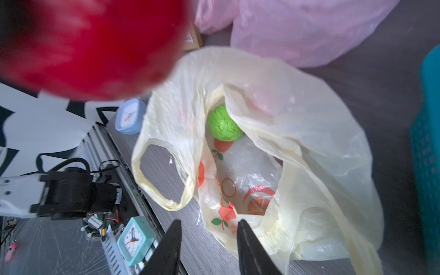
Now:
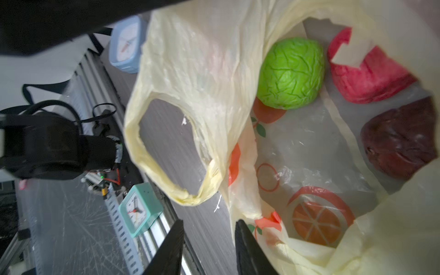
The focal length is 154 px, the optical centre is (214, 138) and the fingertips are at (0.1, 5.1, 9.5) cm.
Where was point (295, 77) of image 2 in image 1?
[226, 121]
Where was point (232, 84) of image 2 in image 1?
[192, 128]
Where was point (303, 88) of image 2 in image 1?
[232, 127]
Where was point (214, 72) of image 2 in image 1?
[182, 124]
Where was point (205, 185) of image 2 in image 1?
[184, 194]
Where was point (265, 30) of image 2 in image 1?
[203, 103]
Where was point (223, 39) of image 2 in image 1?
[185, 108]
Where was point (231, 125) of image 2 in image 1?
[193, 149]
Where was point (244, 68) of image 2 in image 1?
[196, 120]
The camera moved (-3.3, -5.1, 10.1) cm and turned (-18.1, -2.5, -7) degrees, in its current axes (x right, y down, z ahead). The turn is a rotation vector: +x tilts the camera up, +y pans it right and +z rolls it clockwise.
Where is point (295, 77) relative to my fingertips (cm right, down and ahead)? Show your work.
In image 1: (226, 121)
Lens distortion: small
With the camera's turn undone = (226, 121) rotated by (18.1, 2.5, 7) degrees = (240, 70)
Disparity in x = 240 - 295 = -55 px
Pixels from centre = 240 - 214 = 26 px
Depth = (focal length × move right - pixels from centre × move ahead) / disparity = (154 × (-3.3) - 26 × 10.1) / (-55) = (-508.2 - 262.6) / (-55) = -770.8 / (-55) = 14.0 cm
Right of the camera ≈ 7.4 cm
Down from the camera ≈ -5.2 cm
Offset = (right, down, depth) - fingertips = (7.4, -5.2, 14.0) - (0.1, 5.1, 9.5) = (7.3, -10.3, 4.5) cm
Would the fingertips close on that exact spot? no
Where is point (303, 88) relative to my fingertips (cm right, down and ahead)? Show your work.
In image 1: (232, 127)
Lens distortion: small
With the camera's turn undone = (232, 127) rotated by (18.1, 2.5, 7) degrees = (245, 78)
Disparity in x = 245 - 303 = -58 px
Pixels from centre = 245 - 214 = 31 px
Depth = (focal length × move right - pixels from centre × move ahead) / disparity = (154 × (-3.3) - 31 × 10.1) / (-58) = (-508.2 - 313.1) / (-58) = -821.3 / (-58) = 14.2 cm
Right of the camera ≈ 8.3 cm
Down from the camera ≈ -4.3 cm
Offset = (right, down, depth) - fingertips = (8.3, -4.3, 14.2) - (0.1, 5.1, 9.5) = (8.2, -9.4, 4.7) cm
Would the fingertips close on that exact spot? no
